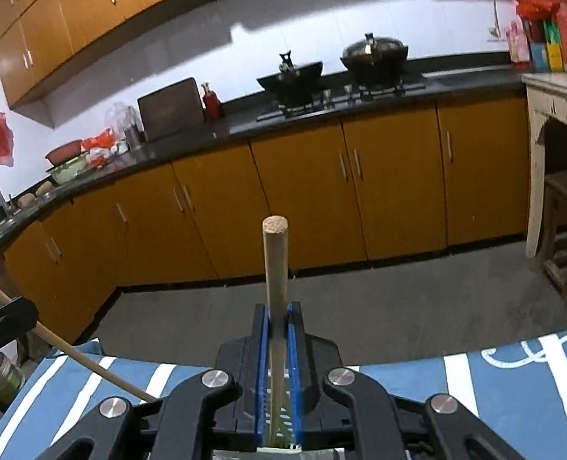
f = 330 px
point (411, 306) camera depth = 1.24 meters.
depth at point (157, 338) = 1.49 meters.
closer one (point (144, 153), point (351, 397)) = Point (351, 397).
Euclidean point (176, 228)–point (264, 294) = 0.54 meters.
